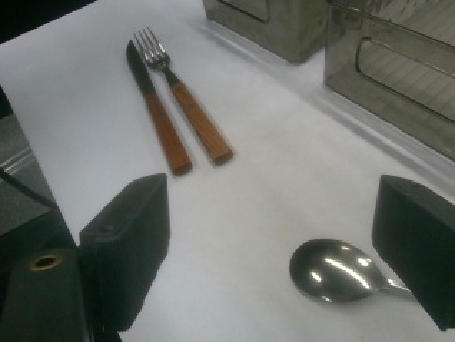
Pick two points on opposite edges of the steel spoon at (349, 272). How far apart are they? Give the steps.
Actual size ≈ 3.2 cm
Edge pixels: (349, 245), (349, 301)
Apparent size = 301 - 245 = 56 px
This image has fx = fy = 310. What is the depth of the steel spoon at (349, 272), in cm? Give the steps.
Distance from the camera = focal length · actual size / apparent size = 310 · 3.2 / 56 = 17.7 cm
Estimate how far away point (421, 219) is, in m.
0.078
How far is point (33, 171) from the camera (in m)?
1.143
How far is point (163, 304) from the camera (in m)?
0.190
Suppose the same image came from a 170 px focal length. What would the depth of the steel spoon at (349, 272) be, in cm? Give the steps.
Distance from the camera = focal length · actual size / apparent size = 170 · 3.2 / 56 = 9.7 cm
